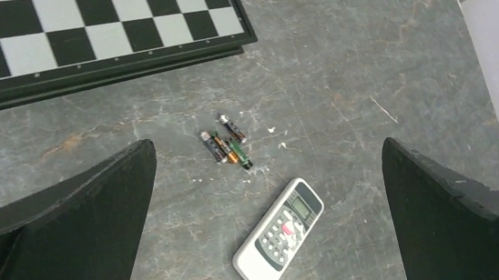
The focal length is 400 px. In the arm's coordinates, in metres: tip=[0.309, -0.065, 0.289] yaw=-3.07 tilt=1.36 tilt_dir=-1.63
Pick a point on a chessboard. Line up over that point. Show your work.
Chessboard: at (72, 12)
Where the gripper would land: (110, 226)
Error right in the image ≈ -0.074 m
Error up in the image ≈ 0.186 m
Image right, in the arm's axes = (cos(yaw), sin(yaw)) = (cos(-3.07), sin(-3.07)) = (-0.997, -0.072)
Image up, in the arm's axes = (-sin(yaw), cos(yaw)) = (0.072, -0.997)
Move = error right · image right + error up · image up = -0.074 · (-0.997, -0.072) + 0.186 · (0.072, -0.997) = (0.087, -0.180) m
Target = tip + move = (0.309, -0.065) + (0.087, -0.180) = (0.396, -0.245) m
Length of the move = √(0.087² + (-0.180)²) = 0.200 m
Lined up to begin with (within 0.02 m)? 0.200 ≥ 0.02, so no
